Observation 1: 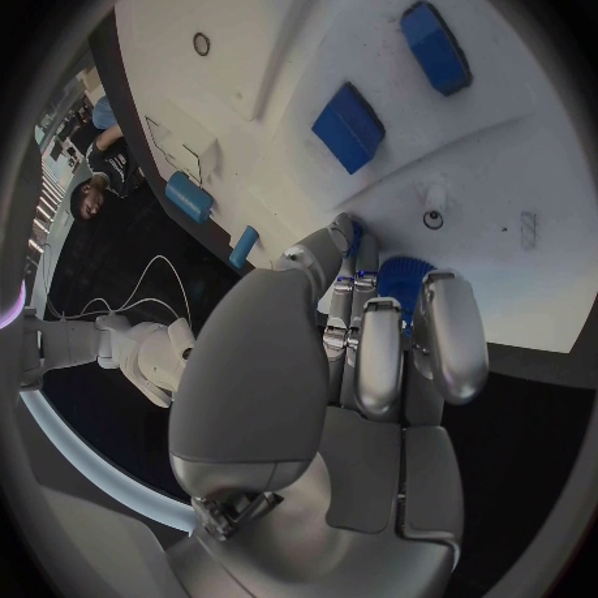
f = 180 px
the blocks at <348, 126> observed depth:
5 cm
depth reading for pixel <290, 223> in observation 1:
16 cm
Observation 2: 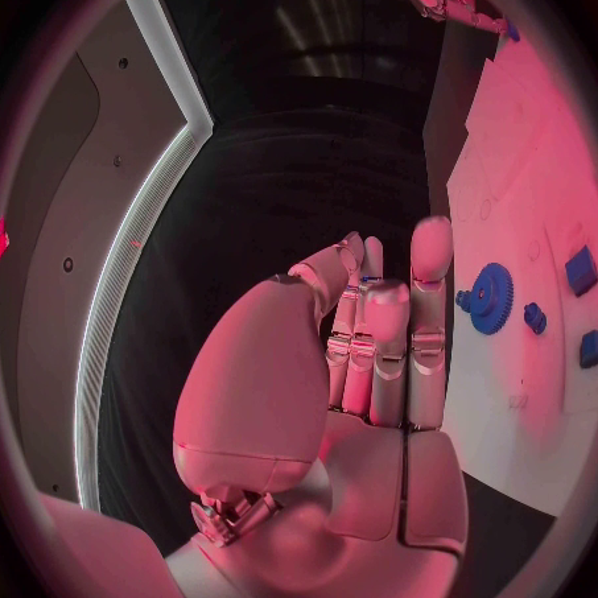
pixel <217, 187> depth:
102 cm
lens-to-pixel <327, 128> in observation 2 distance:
89 cm
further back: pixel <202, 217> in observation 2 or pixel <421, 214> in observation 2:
Pixel <202, 217> in observation 2
